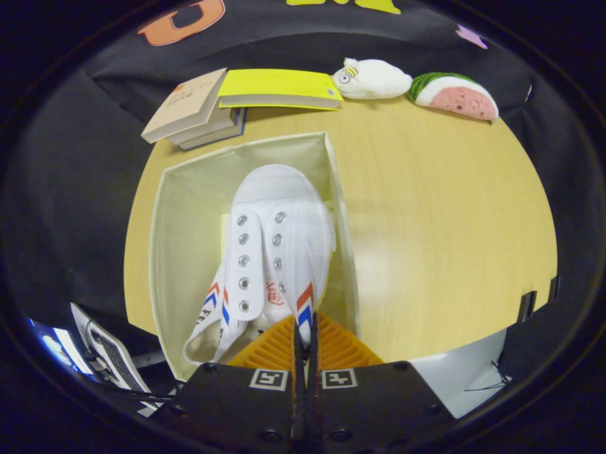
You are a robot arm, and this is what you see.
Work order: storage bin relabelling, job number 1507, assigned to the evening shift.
In the actual world, the open cream fabric box at column 181, row 221 is how far from the pale wooden tabletop at column 433, row 208 (cm)? Answer: about 30.5 cm
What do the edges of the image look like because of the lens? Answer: Dark and curved, like a fisheye view
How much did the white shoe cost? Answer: Can't tell from the photo
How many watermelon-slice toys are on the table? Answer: There is one watermelon-slice toy.
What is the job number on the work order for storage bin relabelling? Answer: The job number is 1507.
